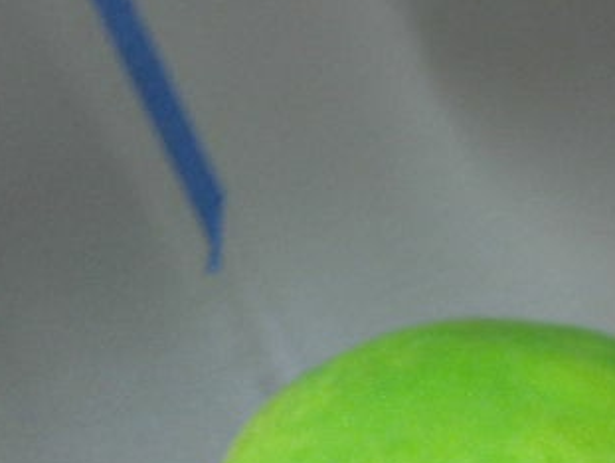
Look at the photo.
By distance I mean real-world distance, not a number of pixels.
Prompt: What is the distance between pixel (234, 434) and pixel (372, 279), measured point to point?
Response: 6.4 cm.

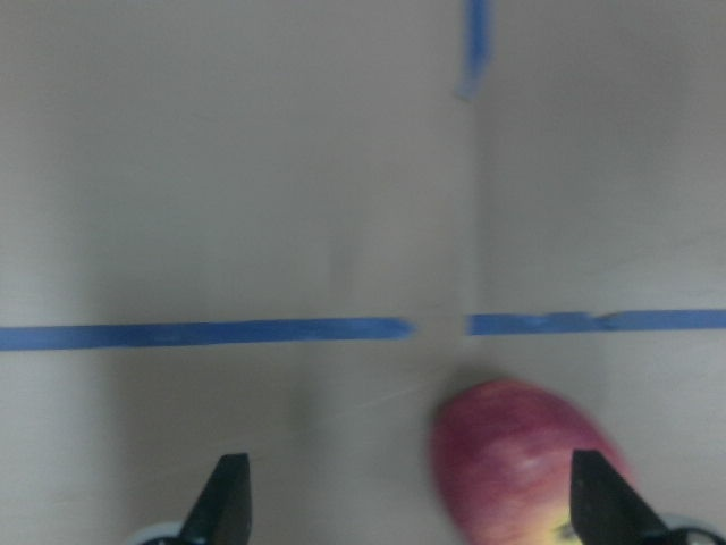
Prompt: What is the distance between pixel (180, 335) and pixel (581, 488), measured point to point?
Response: 16.6 cm.

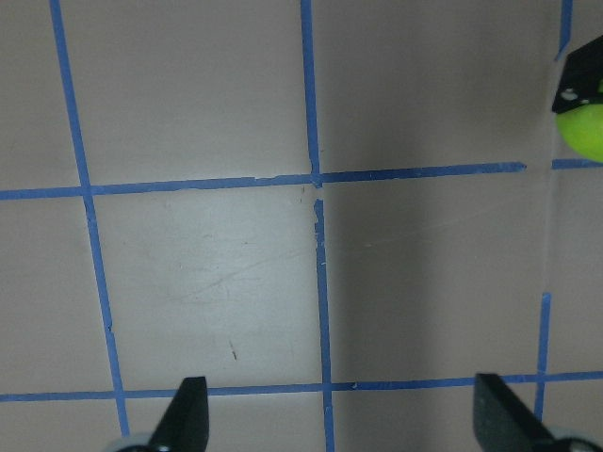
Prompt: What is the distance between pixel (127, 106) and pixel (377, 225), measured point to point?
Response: 27.7 cm.

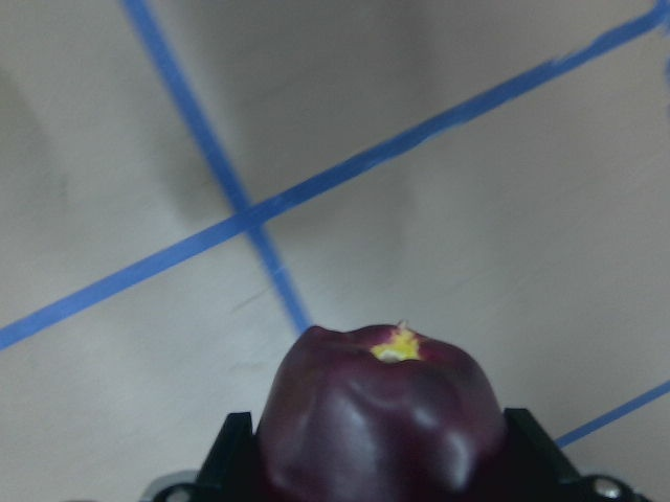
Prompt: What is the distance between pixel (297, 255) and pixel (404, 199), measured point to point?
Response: 6.5 cm.

